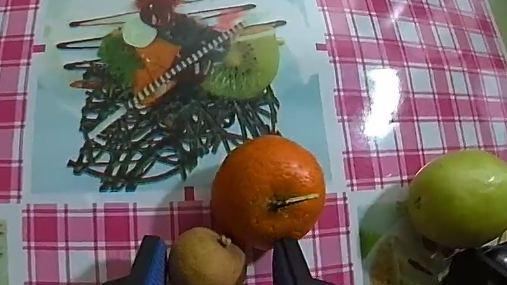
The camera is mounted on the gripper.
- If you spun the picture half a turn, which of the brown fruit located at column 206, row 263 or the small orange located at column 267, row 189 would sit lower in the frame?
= the small orange
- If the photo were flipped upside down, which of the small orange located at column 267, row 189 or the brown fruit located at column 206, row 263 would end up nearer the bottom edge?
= the small orange
